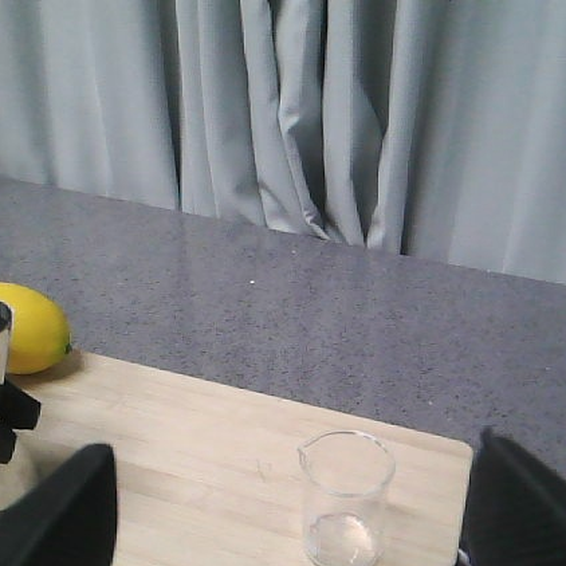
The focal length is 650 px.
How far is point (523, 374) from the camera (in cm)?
54.2
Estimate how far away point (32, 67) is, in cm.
83.1
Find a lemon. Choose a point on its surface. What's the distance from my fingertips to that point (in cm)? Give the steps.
Where the fingertips would meet: pixel (308, 486), depth ~ 11.7 cm
Lemon: pixel (40, 327), depth ~ 45.8 cm
Forward = object depth - fingertip depth = 45.8 - 11.7 = 34.1 cm
Right of the fingertips ~ -18.4 cm
Down from the fingertips ~ -1.8 cm
Straight-line distance = sqrt(forward**2 + right**2 + down**2) = sqrt(34.1**2 + (-18.4)**2 + (-1.8)**2) = 38.8 cm
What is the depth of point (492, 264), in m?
0.719
